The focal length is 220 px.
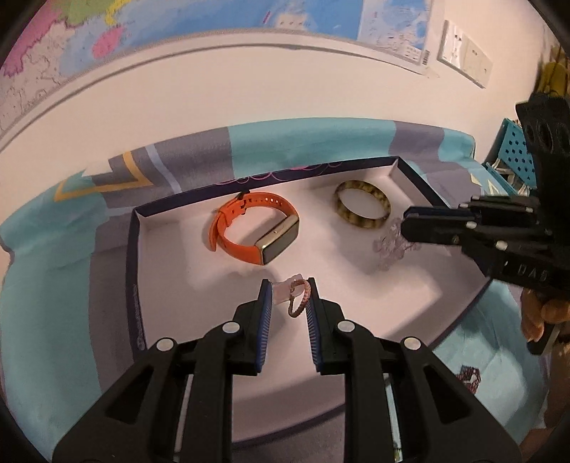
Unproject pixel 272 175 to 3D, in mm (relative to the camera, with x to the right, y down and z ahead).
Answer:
(-12, -49, 193)

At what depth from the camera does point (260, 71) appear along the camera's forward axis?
187mm

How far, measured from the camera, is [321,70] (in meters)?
0.205

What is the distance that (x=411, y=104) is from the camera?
0.280 meters

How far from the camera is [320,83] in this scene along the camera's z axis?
0.721 feet

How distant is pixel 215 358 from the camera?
6.2 centimetres

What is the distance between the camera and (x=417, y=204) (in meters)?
0.228

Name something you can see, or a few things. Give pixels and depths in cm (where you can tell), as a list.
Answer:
- tortoiseshell bangle [361, 208]
- orange smartwatch [257, 228]: 18.6 cm
- dark red bead bracelet [469, 377]
- dark-rimmed tray [133, 256]: 13.4 cm
- small pink braided bracelet [299, 300]

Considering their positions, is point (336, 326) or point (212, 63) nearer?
point (336, 326)

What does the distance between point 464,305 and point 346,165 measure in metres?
0.191

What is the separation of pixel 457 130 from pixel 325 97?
15.56 inches

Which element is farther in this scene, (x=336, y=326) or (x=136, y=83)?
(x=136, y=83)

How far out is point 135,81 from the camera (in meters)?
0.138

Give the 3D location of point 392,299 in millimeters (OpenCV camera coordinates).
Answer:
(85, 56, 156)

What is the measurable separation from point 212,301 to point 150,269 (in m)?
0.060

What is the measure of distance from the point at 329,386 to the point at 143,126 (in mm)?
286

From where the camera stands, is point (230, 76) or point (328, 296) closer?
point (328, 296)

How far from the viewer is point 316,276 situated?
0.164 metres
